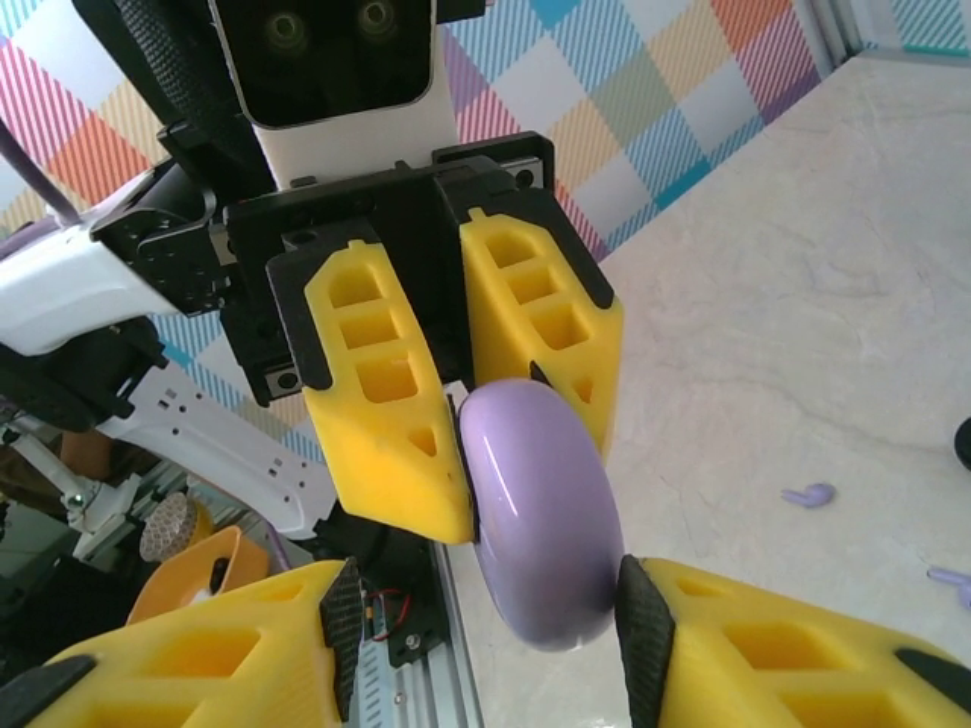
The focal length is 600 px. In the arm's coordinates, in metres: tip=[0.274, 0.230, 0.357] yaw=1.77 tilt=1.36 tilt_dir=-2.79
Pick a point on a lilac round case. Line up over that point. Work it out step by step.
Lilac round case: pixel (551, 545)
Spot straight below the gripper: (502, 601)
Error right in the image ≈ 0.013 m
Error up in the image ≈ 0.003 m
Image right, in the arm's axes = (cos(yaw), sin(yaw)) = (cos(1.77), sin(1.77)) = (-0.198, 0.980)
Image up, in the arm's axes = (-sin(yaw), cos(yaw)) = (-0.980, -0.198)
Move = error right · image right + error up · image up = 0.013 · (-0.198, 0.980) + 0.003 · (-0.980, -0.198) = (-0.006, 0.012) m
New position = tip + move = (0.274, 0.230) + (-0.006, 0.012) = (0.268, 0.242) m
Distance to move = √((-0.006)² + 0.012²) = 0.013 m
Lined up before the move (within 0.02 m)? 0.013 < 0.02, so yes
